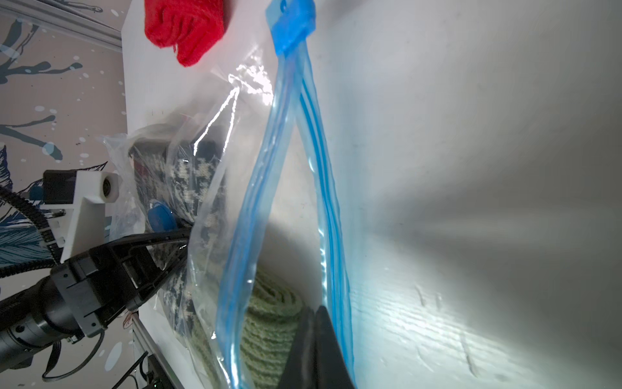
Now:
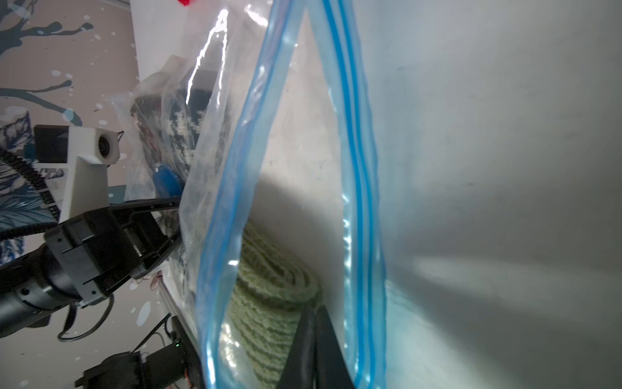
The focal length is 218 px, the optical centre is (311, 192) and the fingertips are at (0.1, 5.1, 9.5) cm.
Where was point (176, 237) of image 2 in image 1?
[170, 269]
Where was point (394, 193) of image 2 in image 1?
[354, 229]
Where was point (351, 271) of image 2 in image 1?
[327, 289]
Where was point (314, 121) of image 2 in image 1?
[298, 173]
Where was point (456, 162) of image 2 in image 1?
[391, 209]
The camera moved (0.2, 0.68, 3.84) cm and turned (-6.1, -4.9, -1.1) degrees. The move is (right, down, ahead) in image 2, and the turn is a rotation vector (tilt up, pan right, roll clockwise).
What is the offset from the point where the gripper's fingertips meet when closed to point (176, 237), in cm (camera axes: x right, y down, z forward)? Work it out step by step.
In image 1: (170, 269)
Lens distortion: small
With the camera's turn undone = (170, 269) rotated by (6.1, 4.9, 1.1) degrees = (198, 238)
Parallax in x = 198 - 176 = 22 px
Pixels from centre = 198 - 311 = -113 px
Depth = (focal length * move right - pixels from centre * move ahead) / parallax = (218 * 0.2 - (-113) * 3.84) / 22 = (43.6 - (-433.92)) / 22 = 477.52 / 22 = 21.7 cm
Right of the camera: about -13.4 cm
Down from the camera: about 4.2 cm
Offset = (right, down, depth) - fingertips = (-13.4, 4.2, 21.7) - (0.1, 5.1, 9.5) = (-13.5, -0.9, 12.2) cm
Between the fingers? no
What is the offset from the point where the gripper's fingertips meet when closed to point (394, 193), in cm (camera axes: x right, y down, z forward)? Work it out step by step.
In image 1: (354, 229)
Lens distortion: small
With the camera's turn undone = (354, 229) rotated by (6.1, 4.9, 1.1) degrees = (373, 207)
Parallax in x = 373 - 394 = -21 px
Pixels from centre = 373 - 311 = 62 px
Depth = (focal length * move right - pixels from centre * move ahead) / parallax = (218 * 0.2 - 62 * 3.84) / (-21) = (43.6 - 238.08) / (-21) = -194.48 / (-21) = 9.3 cm
Right of the camera = (x - centre x) * depth / focal length = (394 - 311) * 9.3 / 218 = 3.5 cm
Down from the camera = (y - centre y) * depth / focal length = (193 - 192) * 9.3 / 218 = 0.0 cm
Offset = (right, down, depth) - fingertips = (3.5, 0.0, 9.3) - (0.1, 5.1, 9.5) = (3.4, -5.1, -0.2) cm
Between the fingers? no
